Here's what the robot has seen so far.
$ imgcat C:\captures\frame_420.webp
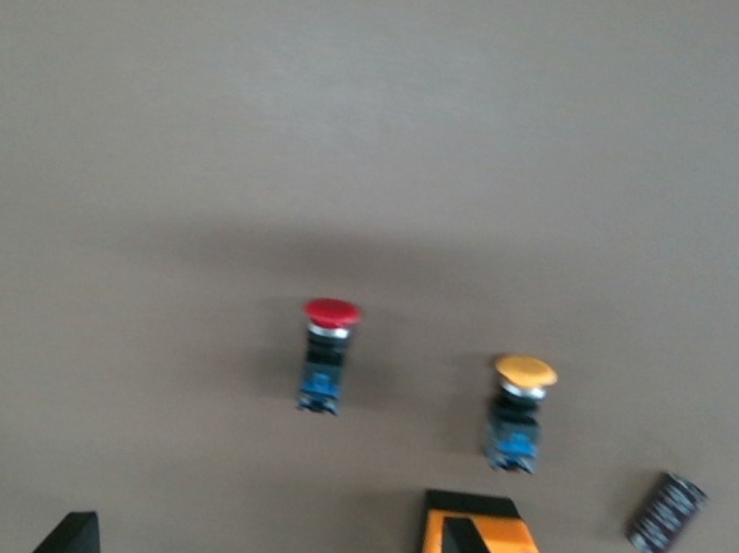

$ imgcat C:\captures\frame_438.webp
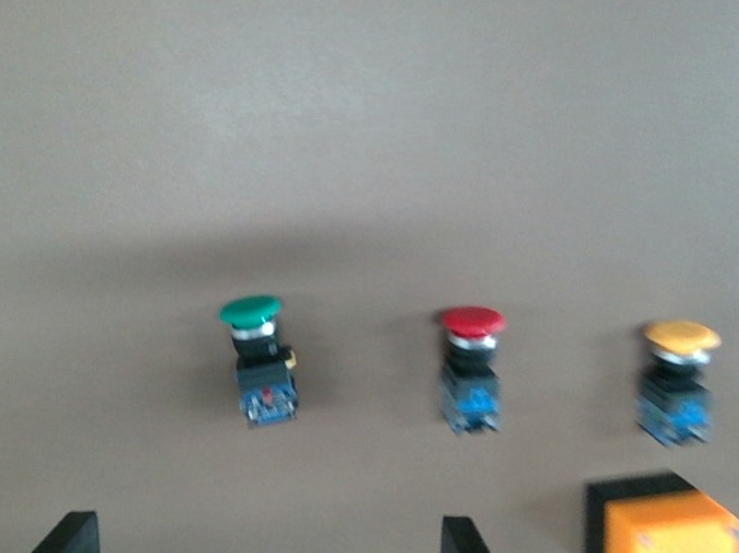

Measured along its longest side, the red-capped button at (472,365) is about 8.3 cm.
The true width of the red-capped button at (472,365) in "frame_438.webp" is 3.4 cm.
